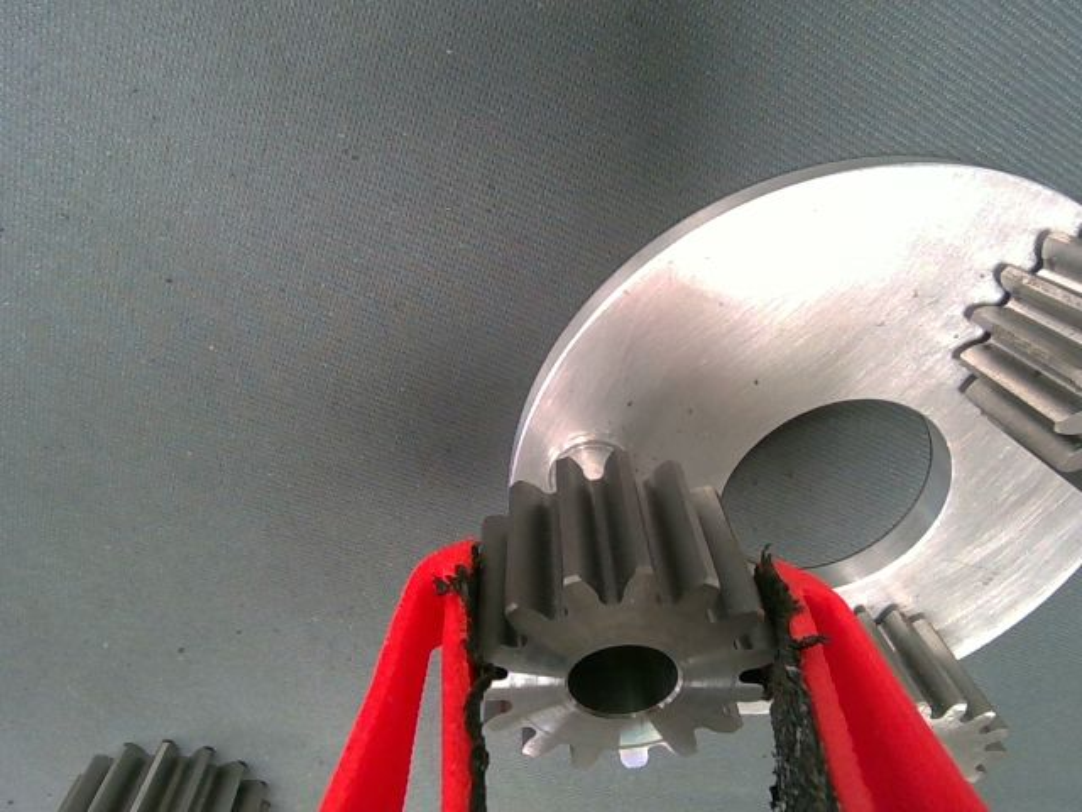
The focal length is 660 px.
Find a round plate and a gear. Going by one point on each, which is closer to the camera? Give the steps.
Round plate: at (824, 286), depth ≈ 11.6 cm
Gear: at (621, 621), depth ≈ 8.0 cm
Comparison: 8.0 < 11.6
Answer: gear
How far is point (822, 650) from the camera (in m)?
0.075
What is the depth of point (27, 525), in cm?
13.5
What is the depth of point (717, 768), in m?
0.200
